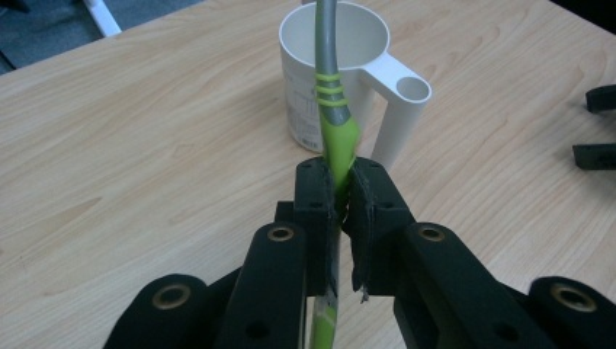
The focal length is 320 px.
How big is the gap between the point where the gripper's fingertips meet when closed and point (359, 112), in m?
0.14

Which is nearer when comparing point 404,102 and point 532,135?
point 404,102

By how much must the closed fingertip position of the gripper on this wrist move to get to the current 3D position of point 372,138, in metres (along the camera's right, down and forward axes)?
(0.050, -0.039, 0.176)

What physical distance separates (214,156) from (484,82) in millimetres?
286

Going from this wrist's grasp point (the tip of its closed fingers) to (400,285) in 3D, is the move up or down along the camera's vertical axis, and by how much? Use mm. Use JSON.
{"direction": "down", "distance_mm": 21}

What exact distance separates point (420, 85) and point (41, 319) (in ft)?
0.94

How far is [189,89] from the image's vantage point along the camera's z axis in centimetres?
31.6

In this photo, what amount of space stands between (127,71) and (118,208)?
16.0 cm

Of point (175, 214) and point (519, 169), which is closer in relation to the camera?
point (175, 214)

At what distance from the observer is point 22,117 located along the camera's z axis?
11.53 inches

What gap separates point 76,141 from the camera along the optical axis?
0.28m

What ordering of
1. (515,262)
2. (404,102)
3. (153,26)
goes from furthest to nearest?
(153,26) → (515,262) → (404,102)

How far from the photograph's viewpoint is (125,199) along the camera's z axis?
9.92 inches

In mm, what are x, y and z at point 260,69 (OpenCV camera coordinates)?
(-48, -111, 334)

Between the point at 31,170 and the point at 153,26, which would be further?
the point at 153,26

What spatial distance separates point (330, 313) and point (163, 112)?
0.885ft

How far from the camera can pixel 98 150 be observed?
276 mm

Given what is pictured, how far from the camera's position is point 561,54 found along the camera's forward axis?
360 millimetres

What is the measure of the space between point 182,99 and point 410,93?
0.722ft

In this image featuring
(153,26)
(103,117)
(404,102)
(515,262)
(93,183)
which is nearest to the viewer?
(404,102)

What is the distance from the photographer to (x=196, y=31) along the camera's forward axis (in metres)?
0.36

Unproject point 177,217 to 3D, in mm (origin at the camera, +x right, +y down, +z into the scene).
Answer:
(-100, 34, 245)

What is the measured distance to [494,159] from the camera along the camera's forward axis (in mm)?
280

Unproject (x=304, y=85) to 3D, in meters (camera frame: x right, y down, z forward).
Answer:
(-0.001, -0.060, 0.211)

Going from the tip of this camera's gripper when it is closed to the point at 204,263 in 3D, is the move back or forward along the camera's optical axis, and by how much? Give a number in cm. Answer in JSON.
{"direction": "forward", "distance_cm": 11.5}

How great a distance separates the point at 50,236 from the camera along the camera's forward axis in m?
0.23

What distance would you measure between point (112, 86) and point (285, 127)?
184 mm
